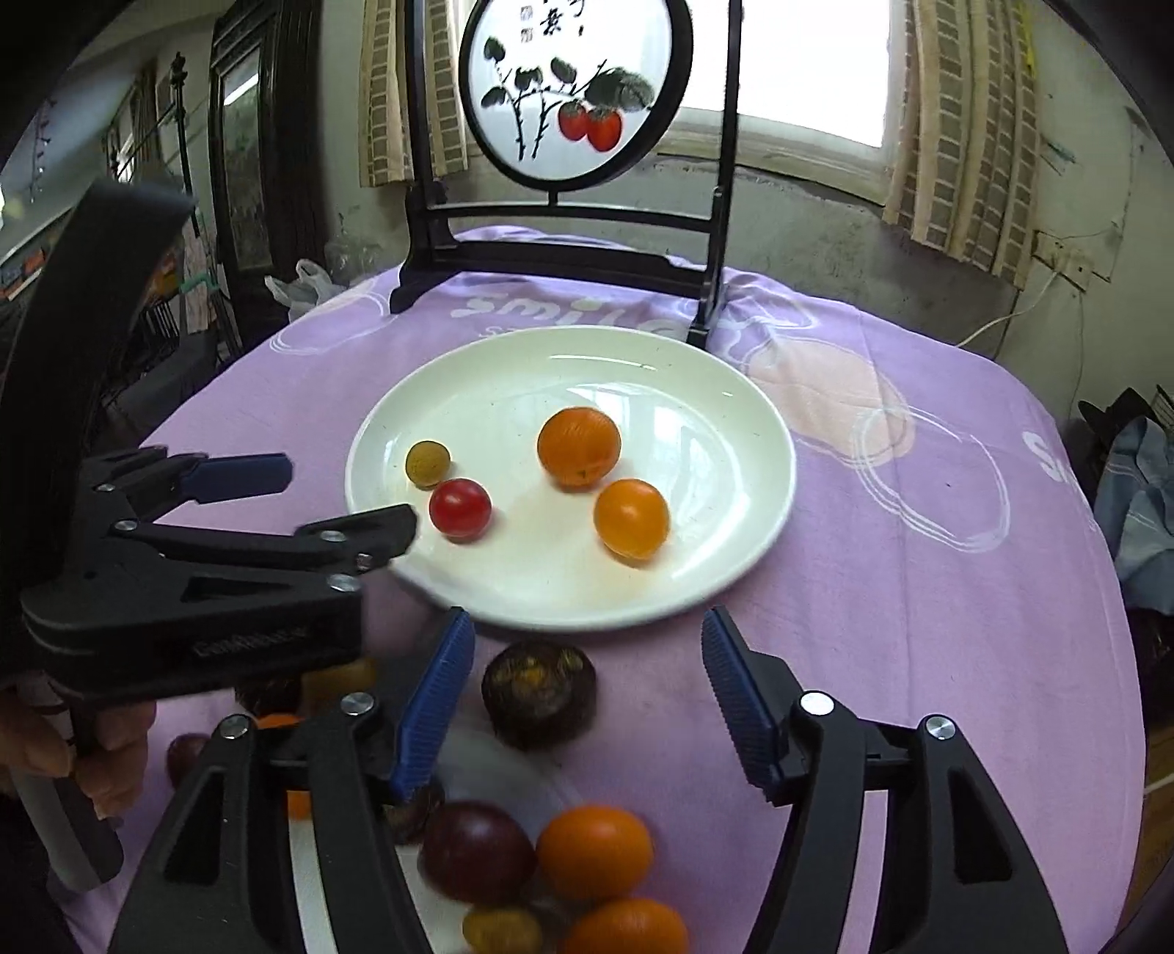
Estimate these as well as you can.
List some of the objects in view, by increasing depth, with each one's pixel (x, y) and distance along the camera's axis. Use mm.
1. dark brown round fruit: [472, 852], 107 mm
2. orange tomato: [586, 853], 111 mm
3. dark brown round fruit: [407, 822], 124 mm
4. dark brown round fruit: [537, 694], 157 mm
5. white oval plate: [472, 764], 157 mm
6. orange tomato: [632, 518], 203 mm
7. red cherry tomato: [459, 508], 210 mm
8. orange tomato: [577, 447], 230 mm
9. white oval plate: [721, 456], 271 mm
10. red cherry tomato: [604, 130], 299 mm
11. red cherry tomato: [574, 122], 310 mm
12. black wooden display stand: [434, 256], 479 mm
13. white plastic bag: [312, 286], 943 mm

